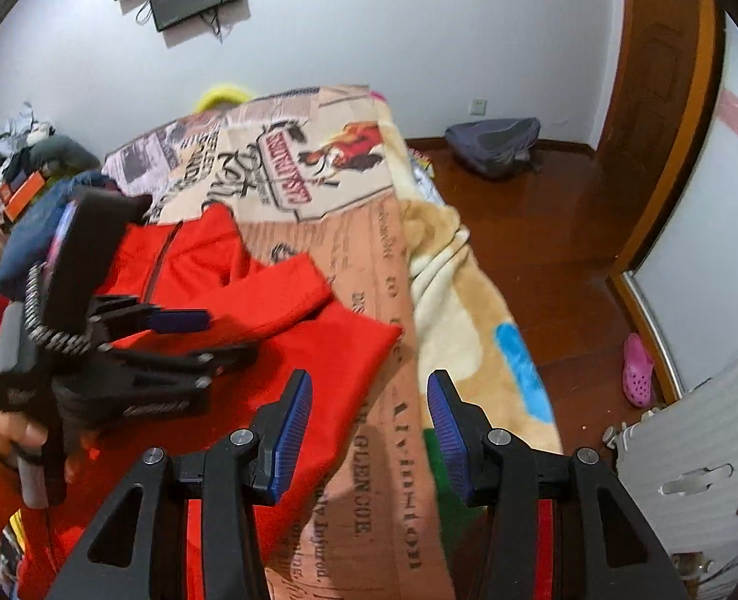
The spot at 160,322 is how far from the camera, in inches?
7.2 in
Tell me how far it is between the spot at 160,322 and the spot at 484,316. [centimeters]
27.3 cm
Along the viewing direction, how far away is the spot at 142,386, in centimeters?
10.4 cm
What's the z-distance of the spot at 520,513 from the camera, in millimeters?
47 mm
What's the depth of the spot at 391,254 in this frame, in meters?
0.284 m
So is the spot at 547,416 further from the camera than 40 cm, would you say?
no
